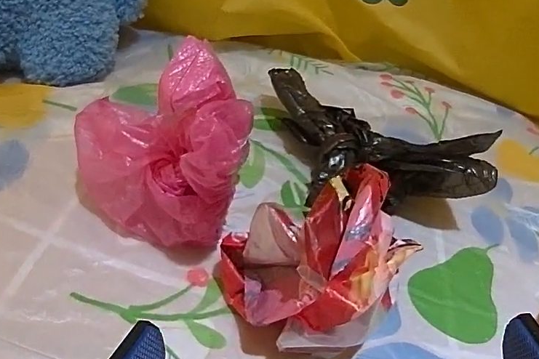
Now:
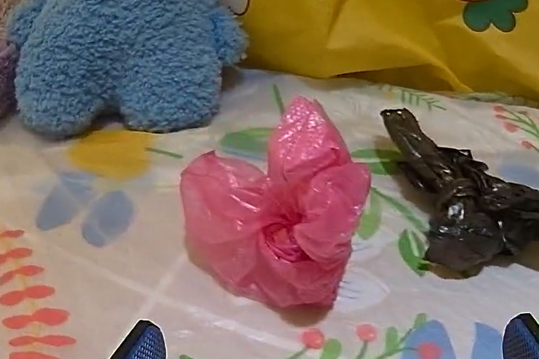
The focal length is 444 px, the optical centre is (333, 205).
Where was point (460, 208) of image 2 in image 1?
[341, 159]
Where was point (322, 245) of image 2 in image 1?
[205, 173]
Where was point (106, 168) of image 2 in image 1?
[4, 119]
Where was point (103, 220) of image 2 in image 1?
[0, 167]
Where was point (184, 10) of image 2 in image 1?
out of view
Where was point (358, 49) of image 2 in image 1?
[252, 13]
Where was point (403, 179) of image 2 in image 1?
[287, 135]
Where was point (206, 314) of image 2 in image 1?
[96, 254]
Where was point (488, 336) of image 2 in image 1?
hidden
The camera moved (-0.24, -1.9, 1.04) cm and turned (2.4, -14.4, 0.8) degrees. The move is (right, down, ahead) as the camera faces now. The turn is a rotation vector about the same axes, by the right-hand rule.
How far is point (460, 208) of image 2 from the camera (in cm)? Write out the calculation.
Match in image 1: (341, 159)
Lens distortion: small
Without the rotation = (341, 159) rotated by (-2.4, 14.4, -0.8) degrees = (455, 176)
Disparity in y = 176 - 208 = -32 px
Pixels from centre = 176 - 205 = -29 px
Depth = (focal length * move down - pixels from centre * move ahead) / disparity = (444 * (-1.9) - (-29) * 1.04) / (-32) = (-843.6 - (-30.16)) / (-32) = -813.44 / (-32) = 25.4 cm
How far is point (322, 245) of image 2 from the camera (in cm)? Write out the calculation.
Match in image 1: (205, 173)
Lens distortion: small
Without the rotation = (205, 173) rotated by (-2.4, 14.4, -0.8) degrees = (320, 194)
Disparity in y = 194 - 245 = -51 px
Pixels from centre = 194 - 205 = -11 px
Depth = (focal length * move down - pixels from centre * move ahead) / disparity = (444 * (-1.9) - (-11) * 1.04) / (-51) = (-843.6 - (-11.44)) / (-51) = -832.16 / (-51) = 16.3 cm
